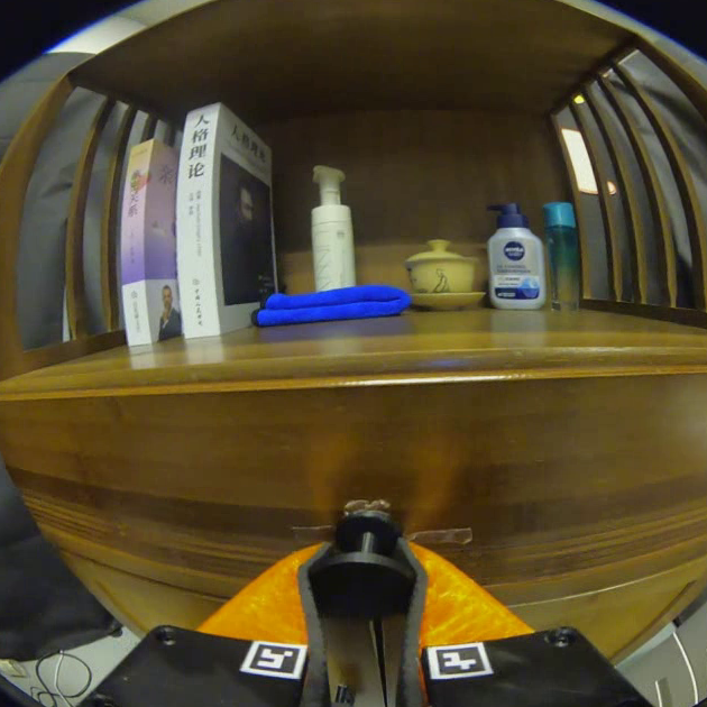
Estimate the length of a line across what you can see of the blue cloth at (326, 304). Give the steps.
Real size ≈ 13.3 cm
Edge pixels: (256, 310), (409, 297)
Apparent size = √((409 − 256)² + (310 − 297)²) = 154 px
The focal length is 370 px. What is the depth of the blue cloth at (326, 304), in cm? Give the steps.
Distance from the camera = focal length × real size / apparent size = 370 × 13.3 / 154 = 32.0 cm
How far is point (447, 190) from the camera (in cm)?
38.9
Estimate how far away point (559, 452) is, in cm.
12.8
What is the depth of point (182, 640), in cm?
6.2
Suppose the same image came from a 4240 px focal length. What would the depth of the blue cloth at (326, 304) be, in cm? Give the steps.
Distance from the camera = focal length × real size / apparent size = 4240 × 13.3 / 154 = 366.2 cm
